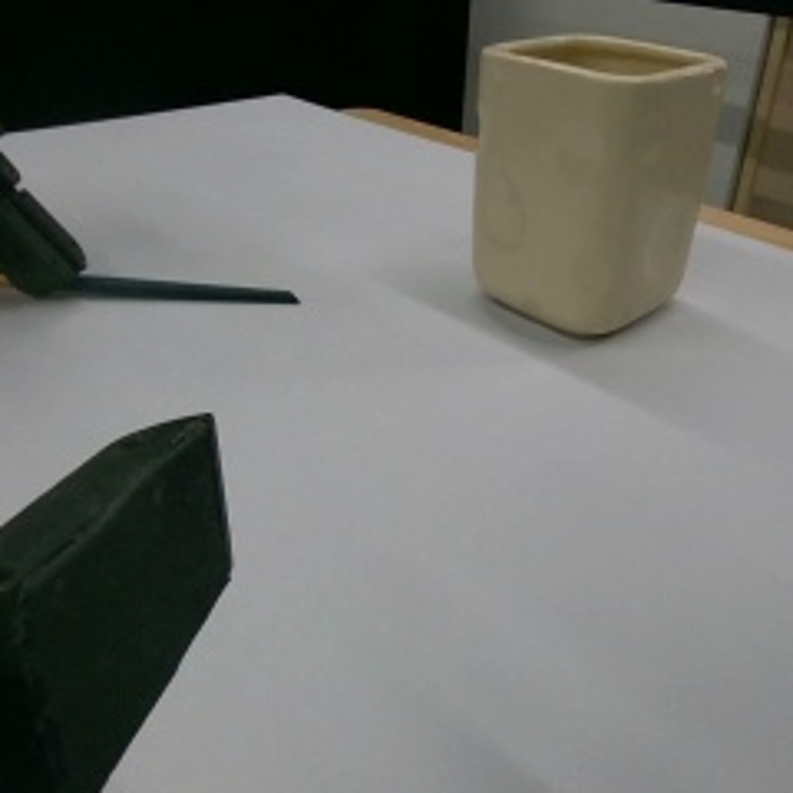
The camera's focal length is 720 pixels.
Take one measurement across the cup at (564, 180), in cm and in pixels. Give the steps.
True size ≈ 9.4 cm
Opposite edges: (476, 165), (697, 204)
Size in pixels = sqrt((697 - 476)^2 + (204 - 165)^2) = 224 px
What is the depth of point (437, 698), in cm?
16.5
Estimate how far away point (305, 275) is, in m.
0.352
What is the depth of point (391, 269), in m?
0.364
